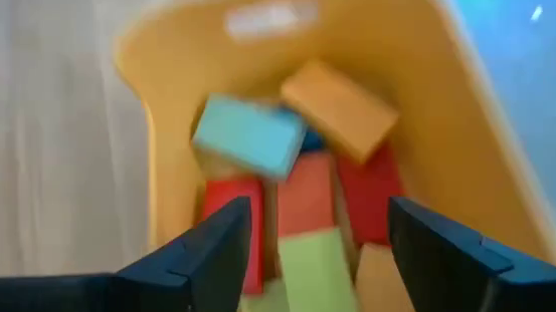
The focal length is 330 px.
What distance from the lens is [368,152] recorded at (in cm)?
15.9

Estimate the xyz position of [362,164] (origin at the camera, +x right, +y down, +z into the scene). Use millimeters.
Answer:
(44, 4, 167)

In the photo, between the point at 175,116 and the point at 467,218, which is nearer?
the point at 467,218

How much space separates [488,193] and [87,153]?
22.3 centimetres

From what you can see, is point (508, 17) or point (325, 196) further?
point (508, 17)

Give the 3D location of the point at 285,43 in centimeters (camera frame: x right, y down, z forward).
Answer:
(0.4, -6.0, 17.4)

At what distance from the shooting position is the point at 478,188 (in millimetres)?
118

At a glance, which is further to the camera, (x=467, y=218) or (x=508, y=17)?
(x=508, y=17)

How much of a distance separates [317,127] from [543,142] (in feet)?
0.43

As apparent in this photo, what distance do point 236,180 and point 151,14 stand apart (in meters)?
0.09

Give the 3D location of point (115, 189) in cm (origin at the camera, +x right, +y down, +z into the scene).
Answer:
(-9.9, 2.0, 20.3)

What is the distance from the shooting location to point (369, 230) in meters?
0.16

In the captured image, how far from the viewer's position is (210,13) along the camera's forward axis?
0.16 metres

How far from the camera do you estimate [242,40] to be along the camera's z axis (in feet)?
0.56

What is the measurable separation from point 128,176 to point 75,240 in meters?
0.05

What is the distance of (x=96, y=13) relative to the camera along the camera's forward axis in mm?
261

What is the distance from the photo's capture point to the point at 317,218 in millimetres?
163

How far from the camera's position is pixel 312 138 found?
0.582 feet

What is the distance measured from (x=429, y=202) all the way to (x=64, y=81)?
0.830ft

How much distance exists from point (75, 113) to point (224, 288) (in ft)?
0.67

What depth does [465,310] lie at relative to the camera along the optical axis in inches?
2.54

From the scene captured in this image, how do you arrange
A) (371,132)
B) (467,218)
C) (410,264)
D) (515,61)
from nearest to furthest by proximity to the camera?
(410,264) → (467,218) → (371,132) → (515,61)

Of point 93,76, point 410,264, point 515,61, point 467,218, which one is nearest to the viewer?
point 410,264
